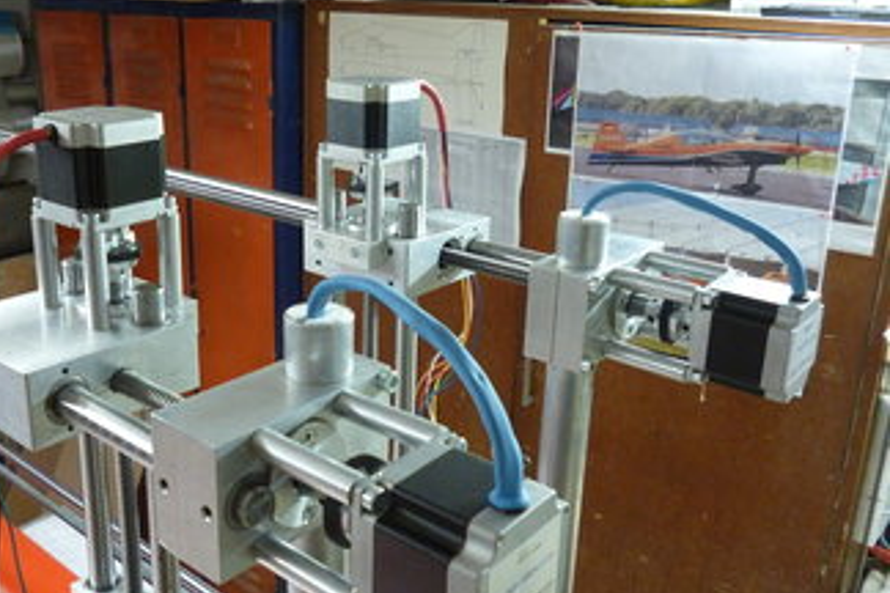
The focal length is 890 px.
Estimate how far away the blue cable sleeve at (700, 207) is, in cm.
51.0
